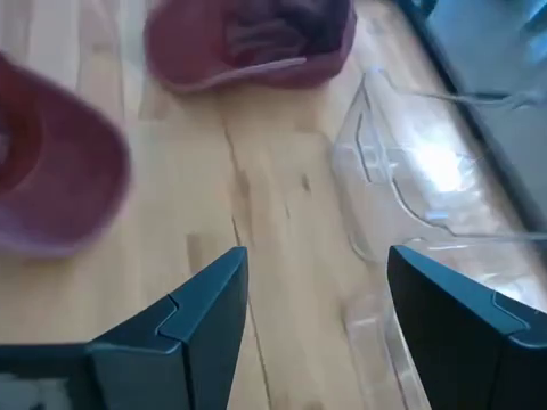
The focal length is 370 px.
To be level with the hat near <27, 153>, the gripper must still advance 20 cm.
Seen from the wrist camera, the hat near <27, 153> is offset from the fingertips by 23 cm left.
